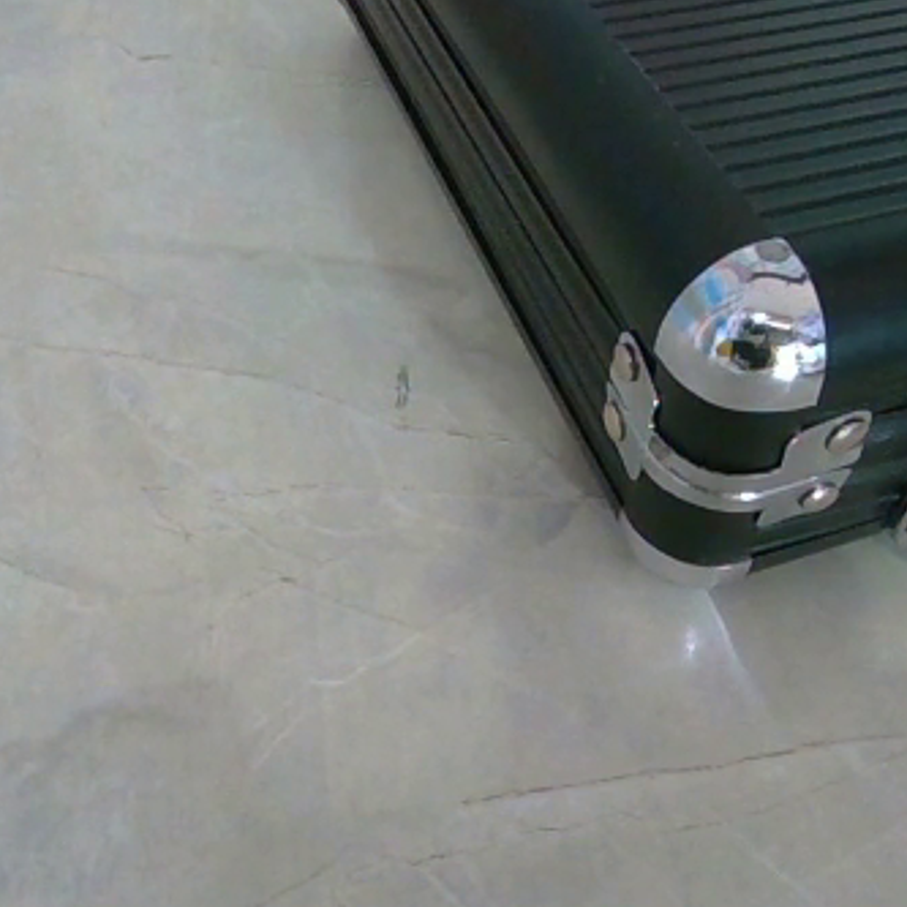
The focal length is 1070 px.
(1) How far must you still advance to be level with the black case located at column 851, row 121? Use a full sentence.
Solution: Only counting the approach direction, the black case located at column 851, row 121 is forward of the fingertip plane by 3.4 in.
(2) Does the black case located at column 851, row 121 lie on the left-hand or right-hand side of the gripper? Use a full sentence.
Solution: To bring the tool in line with the black case located at column 851, row 121, nudge it right.
